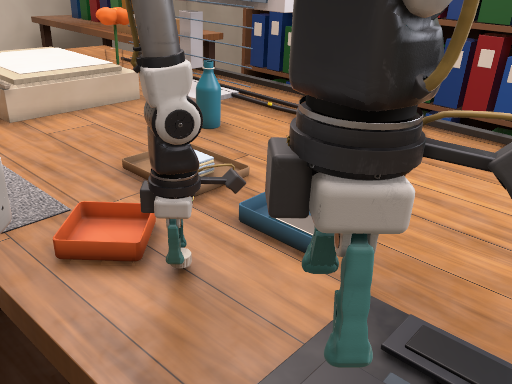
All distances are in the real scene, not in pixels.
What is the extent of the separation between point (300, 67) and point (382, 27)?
4.7 cm

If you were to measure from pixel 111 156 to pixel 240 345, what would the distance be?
0.671 metres

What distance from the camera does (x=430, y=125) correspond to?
1.412m

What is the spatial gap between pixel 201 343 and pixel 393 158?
41.8cm

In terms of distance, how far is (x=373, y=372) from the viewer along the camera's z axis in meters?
0.479

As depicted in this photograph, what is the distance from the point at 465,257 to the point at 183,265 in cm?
44.9

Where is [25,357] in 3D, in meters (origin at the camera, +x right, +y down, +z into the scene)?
(-0.742, 0.533, 1.537)

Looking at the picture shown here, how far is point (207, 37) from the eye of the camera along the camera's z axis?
2983 mm

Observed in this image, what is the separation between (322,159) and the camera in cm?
22.7

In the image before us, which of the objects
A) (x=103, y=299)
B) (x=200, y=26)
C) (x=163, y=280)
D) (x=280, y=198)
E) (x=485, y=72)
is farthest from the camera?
(x=485, y=72)

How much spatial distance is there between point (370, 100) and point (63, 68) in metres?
1.413

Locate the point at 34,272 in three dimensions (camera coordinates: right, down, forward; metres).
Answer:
(-0.316, 0.115, 0.681)

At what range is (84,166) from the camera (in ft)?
3.406

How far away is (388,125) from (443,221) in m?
0.725

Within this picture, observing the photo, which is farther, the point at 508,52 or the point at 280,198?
the point at 508,52

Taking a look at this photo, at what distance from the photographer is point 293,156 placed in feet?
0.784

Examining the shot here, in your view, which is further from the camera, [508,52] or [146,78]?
[508,52]

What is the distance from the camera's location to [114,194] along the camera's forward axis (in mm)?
920

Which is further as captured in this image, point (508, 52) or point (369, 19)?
point (508, 52)

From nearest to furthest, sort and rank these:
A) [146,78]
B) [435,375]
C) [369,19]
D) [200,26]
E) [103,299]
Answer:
[369,19]
[435,375]
[146,78]
[103,299]
[200,26]

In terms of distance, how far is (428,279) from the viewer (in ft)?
2.324

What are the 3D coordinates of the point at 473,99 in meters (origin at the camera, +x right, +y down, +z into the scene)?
(1.176, -0.500, 2.582)

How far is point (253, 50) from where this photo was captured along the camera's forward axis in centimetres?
351.9
